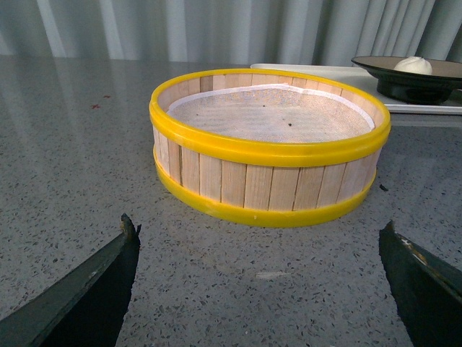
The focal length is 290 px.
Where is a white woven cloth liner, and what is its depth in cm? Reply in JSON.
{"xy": [287, 113], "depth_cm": 33.9}
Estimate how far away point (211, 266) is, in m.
0.18
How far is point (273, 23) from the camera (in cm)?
69.5
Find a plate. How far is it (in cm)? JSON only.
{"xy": [408, 87], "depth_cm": 44.5}
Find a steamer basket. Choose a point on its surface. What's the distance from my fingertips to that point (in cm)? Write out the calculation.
Where the fingertips would meet: at (255, 238), depth: about 10.2 cm
Steamer basket: at (250, 182), depth: about 19.4 cm
Ahead = object depth - fingertip depth = 19.4 - 10.2 = 9.2 cm
Right of the fingertips: about 0.5 cm
Down from the fingertips: about -1.8 cm
Straight-line distance = sqrt(ahead^2 + right^2 + down^2) = sqrt(9.2^2 + 0.5^2 + (-1.8)^2) = 9.4 cm
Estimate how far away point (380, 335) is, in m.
0.15
